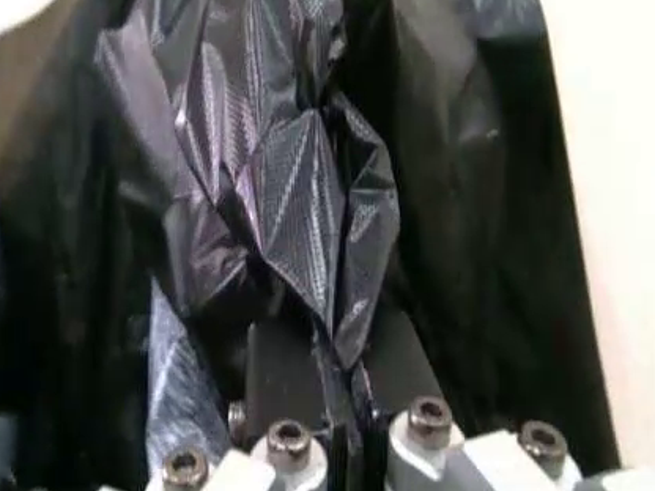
Let me know whether the point at [273, 32] is farther from the camera than 7 centimetres.
Yep.
For the log: distance between the point at [262, 166] and the point at [304, 205]?
1.2 centimetres.
If I'm looking through this camera, how far away is the point at [282, 32]?
12.6 centimetres.
camera to the point at [225, 62] distance pls
12.2 centimetres.
